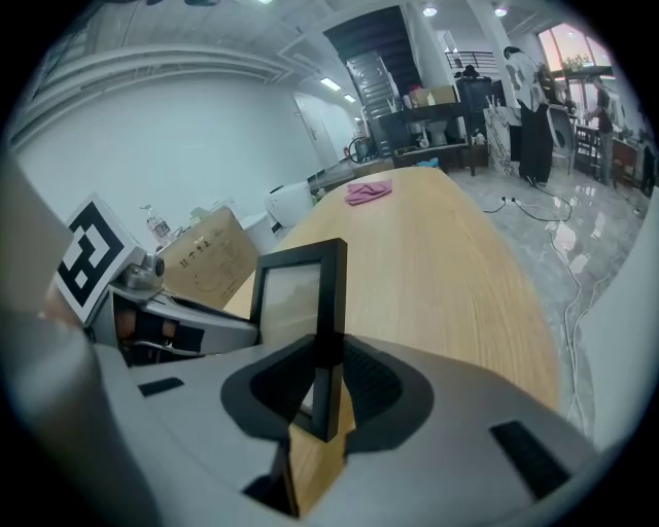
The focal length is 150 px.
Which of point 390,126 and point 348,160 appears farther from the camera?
point 348,160

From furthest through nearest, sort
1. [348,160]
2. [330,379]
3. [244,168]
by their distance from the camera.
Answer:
[348,160] > [244,168] > [330,379]

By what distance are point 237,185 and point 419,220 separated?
1994 mm

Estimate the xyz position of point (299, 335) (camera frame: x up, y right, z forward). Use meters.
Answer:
(-0.057, -0.023, 0.115)

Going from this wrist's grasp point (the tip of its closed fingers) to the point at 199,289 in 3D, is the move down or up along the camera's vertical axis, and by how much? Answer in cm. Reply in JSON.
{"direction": "down", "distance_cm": 8.5}

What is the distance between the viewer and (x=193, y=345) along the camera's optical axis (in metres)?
0.086

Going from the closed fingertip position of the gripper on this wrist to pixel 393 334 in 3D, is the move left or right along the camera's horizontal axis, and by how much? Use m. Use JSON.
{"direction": "right", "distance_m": 0.072}

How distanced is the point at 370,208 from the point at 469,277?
0.299 meters

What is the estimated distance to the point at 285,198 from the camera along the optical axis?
176.5cm

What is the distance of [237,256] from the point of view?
2.807 ft

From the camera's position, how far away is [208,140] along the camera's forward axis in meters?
1.203

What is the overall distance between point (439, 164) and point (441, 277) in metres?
1.776

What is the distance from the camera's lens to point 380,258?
23.1 centimetres

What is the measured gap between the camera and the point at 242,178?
5.366ft

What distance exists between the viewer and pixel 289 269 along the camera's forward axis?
0.131m

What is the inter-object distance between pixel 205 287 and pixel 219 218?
0.394 meters

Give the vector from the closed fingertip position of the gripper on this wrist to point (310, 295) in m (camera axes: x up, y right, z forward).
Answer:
(0.027, -0.007, 0.014)

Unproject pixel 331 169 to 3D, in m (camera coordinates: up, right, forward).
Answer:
(2.388, 0.079, 3.625)

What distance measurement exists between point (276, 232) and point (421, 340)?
7.234ft

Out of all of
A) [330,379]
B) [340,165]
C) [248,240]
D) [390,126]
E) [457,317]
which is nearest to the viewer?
[330,379]

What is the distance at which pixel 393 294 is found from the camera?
0.572 ft

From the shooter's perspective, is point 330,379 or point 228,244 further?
point 228,244

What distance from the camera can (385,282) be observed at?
0.634ft

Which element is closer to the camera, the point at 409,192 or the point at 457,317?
the point at 457,317

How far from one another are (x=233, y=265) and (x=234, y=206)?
0.930 metres

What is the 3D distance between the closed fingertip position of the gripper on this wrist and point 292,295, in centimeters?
4.0

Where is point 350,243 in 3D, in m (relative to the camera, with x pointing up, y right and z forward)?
(0.037, 0.044, 0.297)
